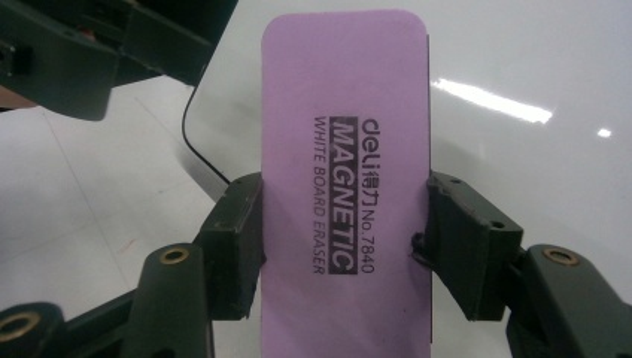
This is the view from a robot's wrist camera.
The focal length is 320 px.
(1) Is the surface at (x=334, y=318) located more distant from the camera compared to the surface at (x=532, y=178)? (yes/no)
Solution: no
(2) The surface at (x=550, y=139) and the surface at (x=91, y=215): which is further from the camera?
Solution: As for the surface at (x=550, y=139) and the surface at (x=91, y=215), the farther away is the surface at (x=91, y=215).
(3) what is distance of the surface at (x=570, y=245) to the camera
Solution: In this image, the depth of the surface at (x=570, y=245) is roughly 119 millimetres.
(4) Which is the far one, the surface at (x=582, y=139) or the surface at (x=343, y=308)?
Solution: When the surface at (x=582, y=139) and the surface at (x=343, y=308) are compared by camera distance, the farther is the surface at (x=582, y=139).
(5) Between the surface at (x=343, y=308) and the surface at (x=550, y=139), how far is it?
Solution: The distance from the surface at (x=550, y=139) to the surface at (x=343, y=308) is 107 millimetres.
